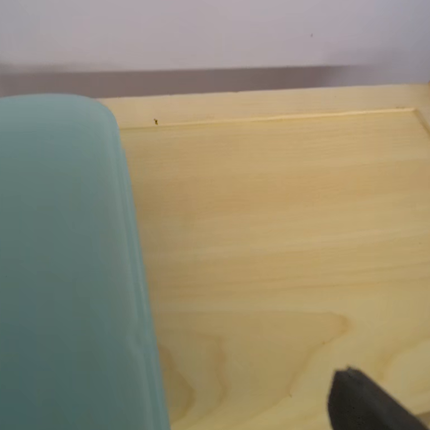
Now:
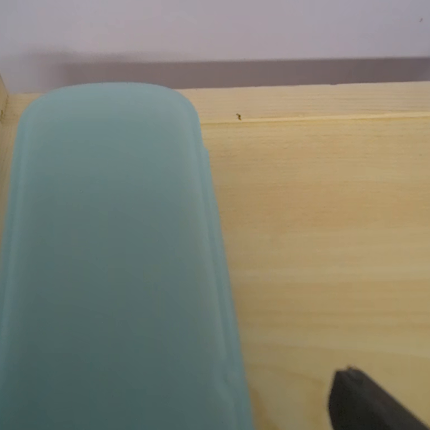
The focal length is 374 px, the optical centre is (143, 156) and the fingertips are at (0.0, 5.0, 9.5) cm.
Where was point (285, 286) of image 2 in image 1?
[190, 261]
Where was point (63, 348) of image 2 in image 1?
out of view
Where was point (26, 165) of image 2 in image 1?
out of view
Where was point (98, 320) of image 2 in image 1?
[28, 300]
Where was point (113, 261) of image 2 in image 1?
[41, 250]
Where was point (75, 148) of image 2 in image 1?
[5, 155]
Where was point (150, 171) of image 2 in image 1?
[73, 172]
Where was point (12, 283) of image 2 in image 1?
out of view
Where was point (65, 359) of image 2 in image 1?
[1, 335]
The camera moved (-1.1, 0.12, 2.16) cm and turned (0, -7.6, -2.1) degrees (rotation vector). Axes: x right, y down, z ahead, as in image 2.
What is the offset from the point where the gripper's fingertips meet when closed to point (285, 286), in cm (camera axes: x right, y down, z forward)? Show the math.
In image 1: (190, 261)
Lens distortion: small
Without the rotation = (190, 261) rotated by (0, 7.6, 2.1) degrees = (238, 266)
Shift in x = 238 - 285 = -47 px
Pixels from centre = 238 - 143 = 95 px
Depth = (focal length * move right - pixels from centre * move ahead) / shift = (374 * (-1.1) - 95 * 2.16) / (-47) = (-411.4 - 205.2) / (-47) = -616.6 / (-47) = 13.1 cm
Right of the camera ~ 5.0 cm
Down from the camera ~ 4.2 cm
From the fingertips = (right, down, depth) - fingertips = (5.0, 4.2, 13.1) - (0.0, 5.0, 9.5) = (5.0, -0.8, 3.6) cm
Between the fingers? no
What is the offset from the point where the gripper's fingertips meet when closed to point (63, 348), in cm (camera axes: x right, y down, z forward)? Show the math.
In image 1: out of view, so can't triangulate
Depth by eye ~ 10.4 cm
Right of the camera ~ -2.2 cm
Down from the camera ~ 5.0 cm
From the fingertips = (right, down, depth) - fingertips = (-2.2, 5.0, 10.4) - (0.0, 5.0, 9.5) = (-2.2, 0.0, 0.9) cm
Between the fingers? maybe
